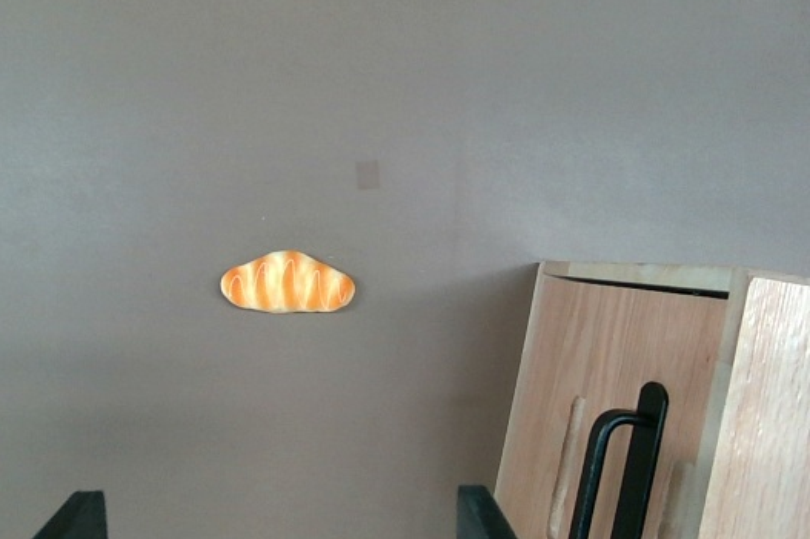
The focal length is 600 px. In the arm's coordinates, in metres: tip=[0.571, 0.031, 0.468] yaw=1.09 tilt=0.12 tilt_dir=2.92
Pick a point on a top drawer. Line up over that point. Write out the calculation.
Top drawer: pixel (618, 410)
Going straight down, the gripper lands at: (322, 308)
Offset right in the picture ≈ 0.190 m
Offset up in the picture ≈ -0.043 m
Picture right, in the arm's axes = (cos(yaw), sin(yaw)) = (cos(1.09), sin(1.09)) = (0.462, 0.887)
Picture up, in the arm's axes = (-sin(yaw), cos(yaw)) = (-0.887, 0.462)
Move = offset right * picture right + offset up * picture up = 0.190 * (0.462, 0.887) + (-0.043) * (-0.887, 0.462) = (0.126, 0.149) m
Target = tip + move = (0.571, 0.031) + (0.126, 0.149) = (0.697, 0.180) m
Length of the move = sqrt(0.126^2 + 0.149^2) = 0.195 m
Lined up before moving (within 0.02 m)? 0.195 >= 0.02, so no
